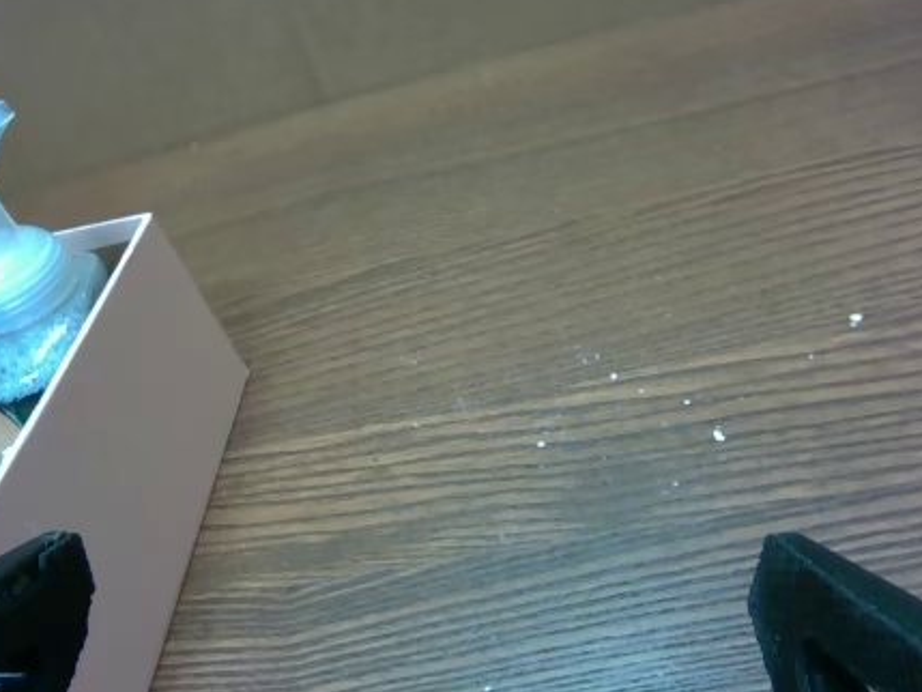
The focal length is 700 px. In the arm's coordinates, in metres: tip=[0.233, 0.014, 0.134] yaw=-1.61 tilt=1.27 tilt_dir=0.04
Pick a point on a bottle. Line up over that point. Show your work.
Bottle: pixel (26, 282)
Spot straight below the gripper: below the picture
Gap right in the picture ≈ -0.158 m
Gap up in the picture ≈ 0.151 m
Picture right, in the arm's axes = (cos(yaw), sin(yaw)) = (cos(-1.61), sin(-1.61)) = (-0.039, -0.999)
Picture up, in the arm's axes = (-sin(yaw), cos(yaw)) = (0.999, -0.039)
Move = gap right · picture right + gap up · picture up = -0.158 · (-0.039, -0.999) + 0.151 · (0.999, -0.039) = (0.157, 0.152) m
Goal = tip + move = (0.233, 0.014) + (0.157, 0.152) = (0.390, 0.166) m
Length of the move = √(0.157² + 0.152²) = 0.219 m
Lined up before the move (within 0.02 m)? 0.219 ≥ 0.02, so no
